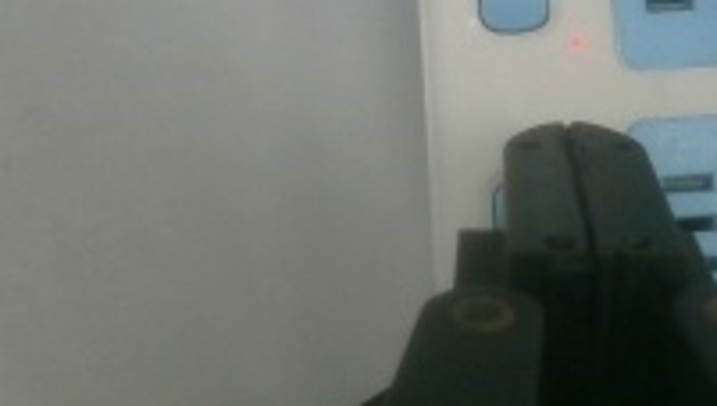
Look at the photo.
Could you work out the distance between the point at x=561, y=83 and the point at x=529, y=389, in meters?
Around 0.071 m, point to point.

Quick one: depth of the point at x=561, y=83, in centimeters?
The depth is 12.2 cm.

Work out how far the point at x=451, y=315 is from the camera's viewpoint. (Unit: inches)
About 2.9 in from the camera.

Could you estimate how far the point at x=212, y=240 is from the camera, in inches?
Looks like 6.3 in.

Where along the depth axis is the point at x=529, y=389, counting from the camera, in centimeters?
The depth is 6.2 cm.

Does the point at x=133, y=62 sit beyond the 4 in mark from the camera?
Yes.

